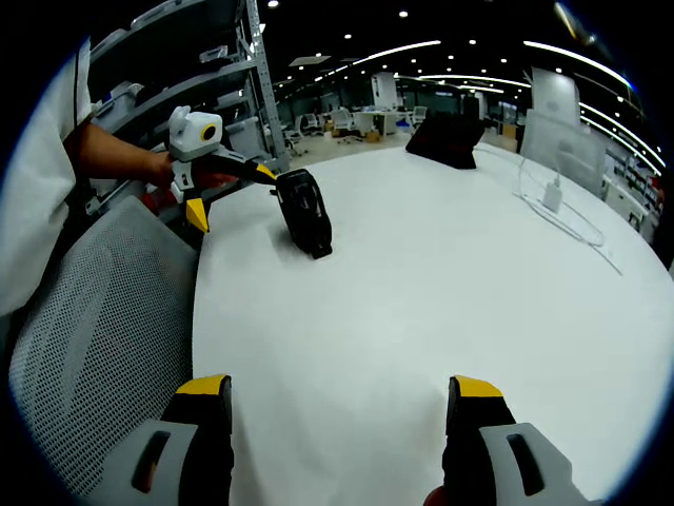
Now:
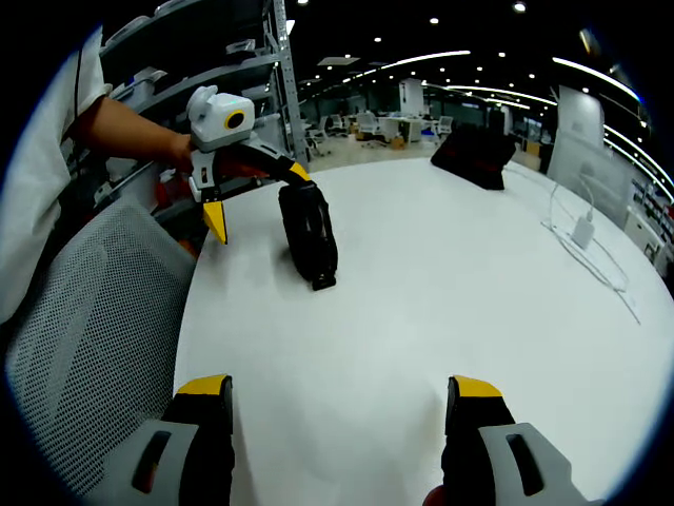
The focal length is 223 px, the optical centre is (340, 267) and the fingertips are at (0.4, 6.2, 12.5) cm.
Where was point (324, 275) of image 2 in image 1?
[322, 245]
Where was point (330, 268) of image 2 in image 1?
[325, 239]
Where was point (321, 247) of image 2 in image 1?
[316, 223]
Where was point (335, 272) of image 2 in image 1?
[330, 244]
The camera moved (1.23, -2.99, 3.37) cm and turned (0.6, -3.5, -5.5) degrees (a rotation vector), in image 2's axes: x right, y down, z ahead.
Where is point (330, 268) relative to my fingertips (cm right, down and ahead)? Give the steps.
Match in image 1: (325, 239)
Lens distortion: small
Without the rotation = (325, 239) rotated by (-0.6, 3.5, 5.5) degrees = (341, 241)
Shift in y = 241 - 268 = -27 px
Pixels from centre = 241 - 267 = -26 px
Depth = (focal length · move down - pixels from centre · move ahead) / shift = (223 · (-2.99) - (-26) · 3.37) / (-27) = (-666.77 - (-87.62)) / (-27) = -579.15 / (-27) = 21.4 cm
Right of the camera = (x - centre x) · depth / focal length = (330 - 340) · 21.4 / 223 = -1.0 cm
Down from the camera = (y - centre y) · depth / focal length = (268 - 267) · 21.4 / 223 = 0.1 cm
Offset = (right, down, depth) - fingertips = (-1.0, 0.1, 21.4) - (0.4, 6.2, 12.5) = (-1.4, -6.1, 8.9) cm
Would closing now pinch that exact spot? no
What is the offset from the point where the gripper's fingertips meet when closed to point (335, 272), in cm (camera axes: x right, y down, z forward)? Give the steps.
Match in image 1: (330, 244)
Lens distortion: small
Without the rotation = (330, 244) rotated by (-0.6, 3.5, 5.5) degrees = (346, 246)
Shift in y = 246 - 272 = -26 px
Pixels from centre = 246 - 267 = -21 px
Depth = (focal length · move down - pixels from centre · move ahead) / shift = (223 · (-2.99) - (-21) · 3.37) / (-26) = (-666.77 - (-70.77)) / (-26) = -596 / (-26) = 22.9 cm
Right of the camera = (x - centre x) · depth / focal length = (335 - 340) · 22.9 / 223 = -0.5 cm
Down from the camera = (y - centre y) · depth / focal length = (272 - 267) · 22.9 / 223 = 0.5 cm
Offset = (right, down, depth) - fingertips = (-0.5, 0.5, 22.9) - (0.4, 6.2, 12.5) = (-0.9, -5.7, 10.4) cm
Would closing now pinch that exact spot? no
